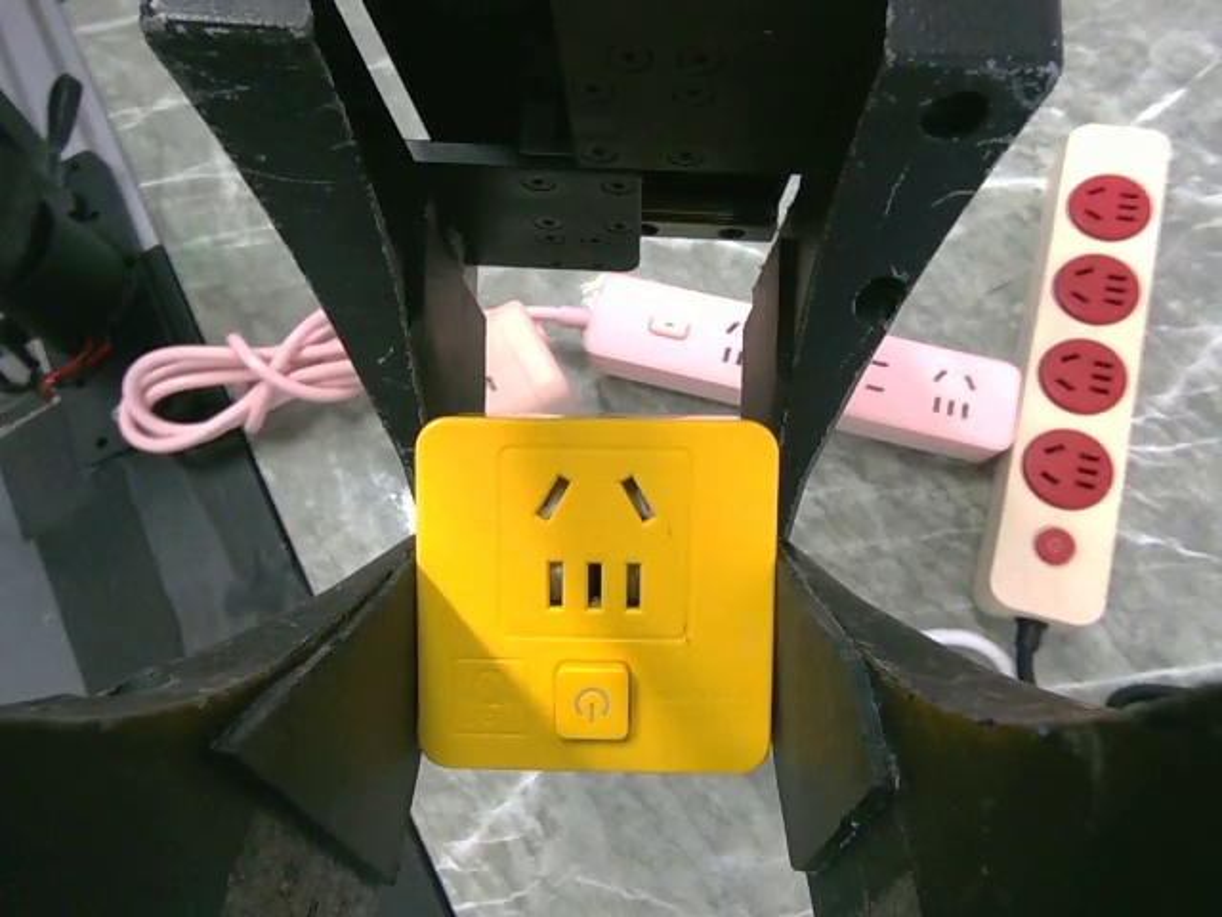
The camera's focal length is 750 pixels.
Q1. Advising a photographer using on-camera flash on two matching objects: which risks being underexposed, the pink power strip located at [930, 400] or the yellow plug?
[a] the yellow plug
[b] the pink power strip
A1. [b]

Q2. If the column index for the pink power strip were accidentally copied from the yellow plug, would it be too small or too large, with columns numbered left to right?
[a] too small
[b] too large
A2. [a]

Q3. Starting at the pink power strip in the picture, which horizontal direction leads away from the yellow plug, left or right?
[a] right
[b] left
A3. [a]

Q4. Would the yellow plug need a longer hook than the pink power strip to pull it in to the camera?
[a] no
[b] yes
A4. [a]

